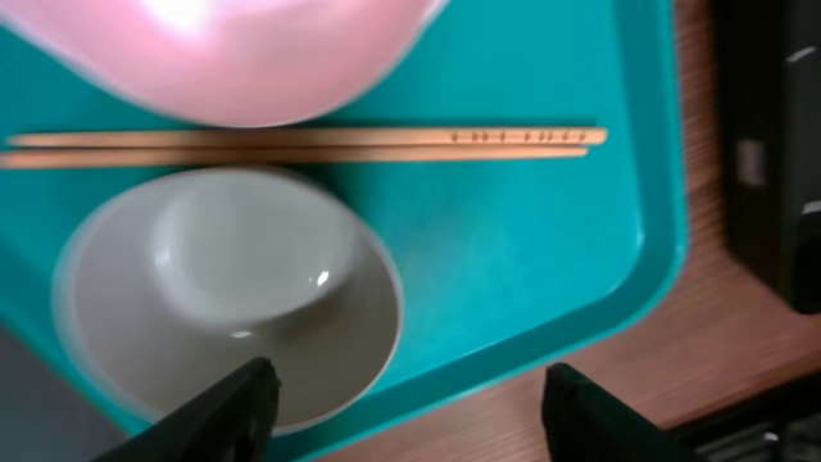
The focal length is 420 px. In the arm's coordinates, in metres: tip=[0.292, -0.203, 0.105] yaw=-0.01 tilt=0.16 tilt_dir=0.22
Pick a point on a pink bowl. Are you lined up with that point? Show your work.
Pink bowl: pixel (228, 63)
Going straight down, the gripper lands at: (374, 206)
Offset right in the picture ≈ -0.053 m
Offset up in the picture ≈ 0.063 m
Picture right, in the arm's axes = (cos(yaw), sin(yaw)) = (cos(-0.01), sin(-0.01)) = (1.000, -0.010)
Picture up, in the arm's axes = (-sin(yaw), cos(yaw)) = (0.010, 1.000)
Move = offset right * picture right + offset up * picture up = -0.053 * (1.000, -0.010) + 0.063 * (0.010, 1.000) = (-0.052, 0.064) m
New position = tip + move = (0.292, -0.203) + (-0.052, 0.064) = (0.240, -0.139) m
Length of the move = sqrt((-0.052)^2 + 0.064^2) = 0.082 m
Lined up (within 0.02 m)? 0.082 >= 0.02, so no
